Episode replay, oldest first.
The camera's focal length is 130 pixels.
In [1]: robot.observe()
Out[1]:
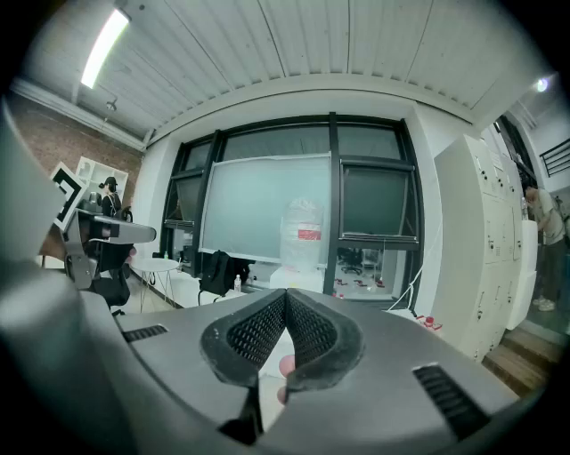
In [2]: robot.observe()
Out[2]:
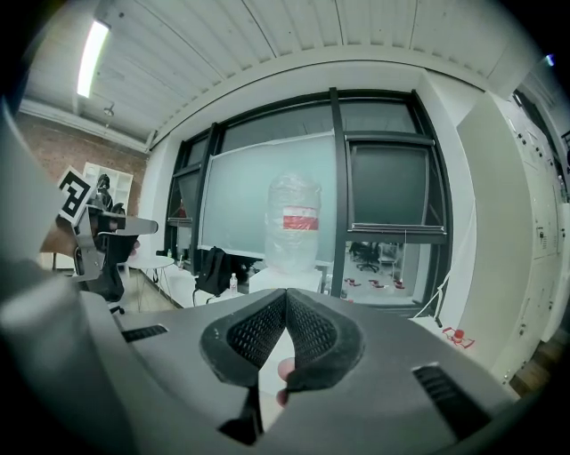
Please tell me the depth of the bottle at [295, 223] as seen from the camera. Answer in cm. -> Roughly 55 cm
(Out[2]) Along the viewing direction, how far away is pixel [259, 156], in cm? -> Roughly 136 cm
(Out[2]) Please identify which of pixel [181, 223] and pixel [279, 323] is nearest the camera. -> Pixel [279, 323]
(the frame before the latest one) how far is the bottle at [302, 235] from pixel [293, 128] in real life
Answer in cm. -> Roughly 156 cm
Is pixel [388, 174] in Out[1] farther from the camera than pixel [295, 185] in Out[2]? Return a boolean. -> True
